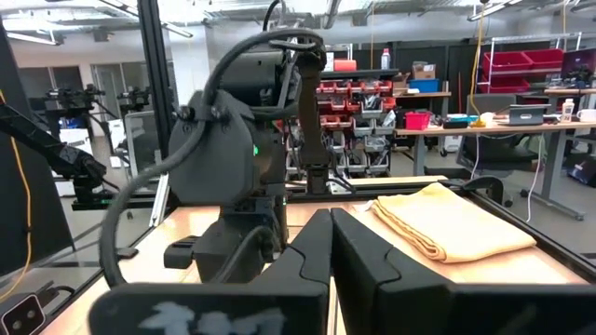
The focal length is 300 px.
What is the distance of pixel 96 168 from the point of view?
66.9cm

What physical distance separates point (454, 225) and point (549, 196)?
6.952 feet

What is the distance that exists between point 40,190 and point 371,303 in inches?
85.00

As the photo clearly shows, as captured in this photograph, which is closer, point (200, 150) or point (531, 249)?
point (200, 150)

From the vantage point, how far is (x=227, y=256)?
231 mm

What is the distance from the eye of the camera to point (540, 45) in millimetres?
3225

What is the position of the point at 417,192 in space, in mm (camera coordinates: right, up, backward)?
(264, -53, -661)

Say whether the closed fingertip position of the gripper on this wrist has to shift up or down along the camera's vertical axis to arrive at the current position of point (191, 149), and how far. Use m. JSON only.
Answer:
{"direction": "up", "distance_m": 0.029}

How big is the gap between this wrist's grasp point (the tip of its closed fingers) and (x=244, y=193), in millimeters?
86

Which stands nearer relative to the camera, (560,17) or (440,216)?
(440,216)

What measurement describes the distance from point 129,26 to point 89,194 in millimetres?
3656

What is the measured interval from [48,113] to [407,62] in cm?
320.4

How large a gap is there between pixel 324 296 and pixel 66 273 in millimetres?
1979

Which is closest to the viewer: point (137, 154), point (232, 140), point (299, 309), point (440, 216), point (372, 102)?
point (299, 309)

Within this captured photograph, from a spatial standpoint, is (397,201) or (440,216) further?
(397,201)

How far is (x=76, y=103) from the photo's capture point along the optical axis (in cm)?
229.9

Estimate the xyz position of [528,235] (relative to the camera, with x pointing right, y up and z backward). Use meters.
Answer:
(0.356, -0.104, -0.463)

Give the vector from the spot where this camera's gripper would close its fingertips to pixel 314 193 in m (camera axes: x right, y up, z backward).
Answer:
(0.031, -0.038, -0.570)

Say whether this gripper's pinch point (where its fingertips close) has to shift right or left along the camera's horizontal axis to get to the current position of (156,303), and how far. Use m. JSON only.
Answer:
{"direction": "left", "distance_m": 0.027}

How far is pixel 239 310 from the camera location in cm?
3.7

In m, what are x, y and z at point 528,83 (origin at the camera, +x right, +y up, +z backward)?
(2.127, 0.772, -2.767)

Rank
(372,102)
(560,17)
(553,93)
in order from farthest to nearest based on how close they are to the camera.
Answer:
(560,17) → (553,93) → (372,102)

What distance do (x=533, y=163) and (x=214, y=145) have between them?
2577 millimetres

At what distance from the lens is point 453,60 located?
3006 mm

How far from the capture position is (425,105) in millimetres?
2776

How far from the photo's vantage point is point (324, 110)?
170.2cm

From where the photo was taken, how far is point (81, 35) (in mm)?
3544
